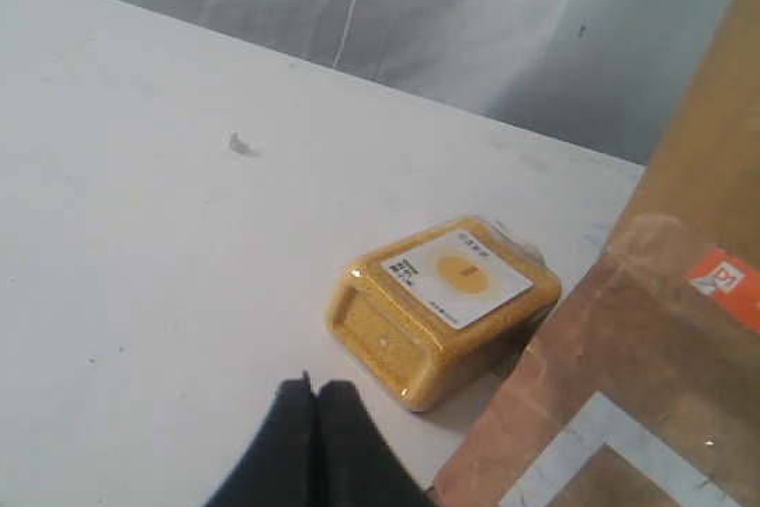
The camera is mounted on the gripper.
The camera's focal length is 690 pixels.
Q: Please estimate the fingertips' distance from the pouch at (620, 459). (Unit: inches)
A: 7.2 in
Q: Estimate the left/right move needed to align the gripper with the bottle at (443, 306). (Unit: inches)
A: right: 2.8 in
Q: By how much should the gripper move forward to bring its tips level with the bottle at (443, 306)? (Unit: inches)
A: 9.3 in
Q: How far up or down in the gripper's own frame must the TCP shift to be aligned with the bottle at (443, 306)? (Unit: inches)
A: down: 3.6 in
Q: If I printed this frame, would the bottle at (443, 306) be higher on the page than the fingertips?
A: yes
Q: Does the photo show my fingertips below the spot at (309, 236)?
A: yes
